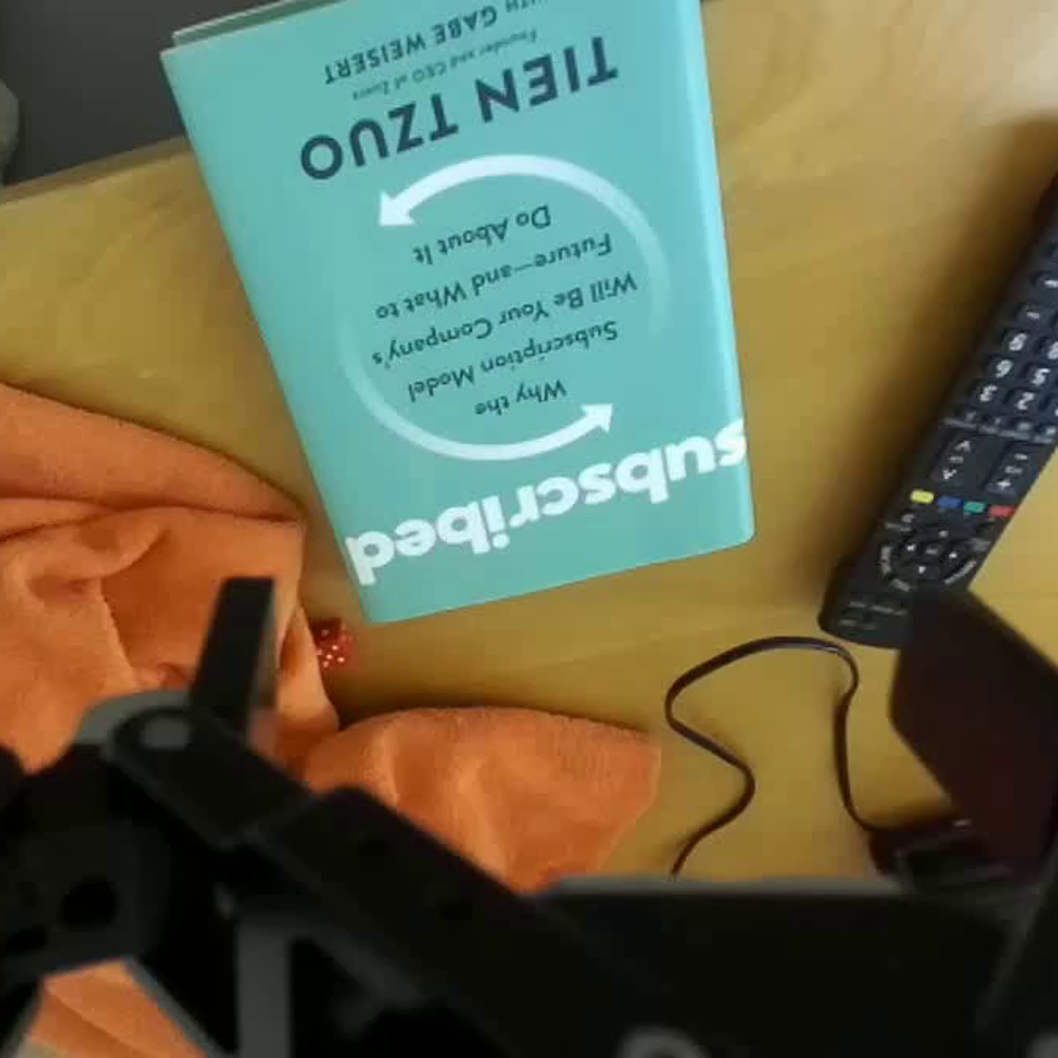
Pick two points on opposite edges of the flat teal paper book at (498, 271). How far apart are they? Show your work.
Actual size ~ 16.0 cm
Endpoints: (259, 326), (723, 221)
Size in the image = sqrt((723 - 259)**2 + (326 - 221)**2) = 476 px
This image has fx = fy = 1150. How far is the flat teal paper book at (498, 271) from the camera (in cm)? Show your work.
Distance = focal length * actual size / size in the image = 1150 * 16.0 / 476 = 38.7 cm
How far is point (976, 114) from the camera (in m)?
0.389
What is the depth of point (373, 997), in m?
0.082
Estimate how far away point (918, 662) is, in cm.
15.4
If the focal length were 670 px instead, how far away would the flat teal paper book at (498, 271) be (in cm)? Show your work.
Distance = focal length * actual size / size in the image = 670 * 16.0 / 476 = 22.5 cm
